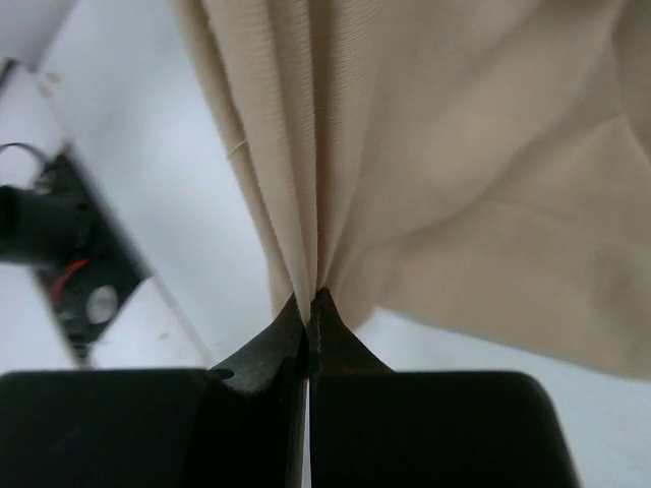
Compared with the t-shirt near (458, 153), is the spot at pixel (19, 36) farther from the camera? Yes.
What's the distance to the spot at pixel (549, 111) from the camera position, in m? 0.188 metres.
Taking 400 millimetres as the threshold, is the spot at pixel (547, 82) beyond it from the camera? No.
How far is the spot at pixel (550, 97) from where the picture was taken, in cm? 18.8 centimetres.
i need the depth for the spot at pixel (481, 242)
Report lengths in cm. 19.6 centimetres.
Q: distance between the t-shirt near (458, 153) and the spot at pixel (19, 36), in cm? 54.9 centimetres.
